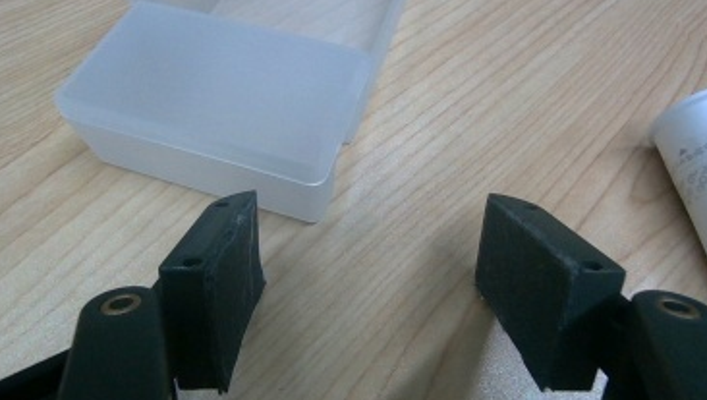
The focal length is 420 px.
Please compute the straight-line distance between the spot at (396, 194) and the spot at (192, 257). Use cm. 6.8 cm.
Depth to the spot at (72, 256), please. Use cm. 10.5 cm.
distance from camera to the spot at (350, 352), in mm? 98 mm.
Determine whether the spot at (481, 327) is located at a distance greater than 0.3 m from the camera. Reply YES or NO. NO.
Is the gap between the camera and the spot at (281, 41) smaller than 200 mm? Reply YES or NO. YES.
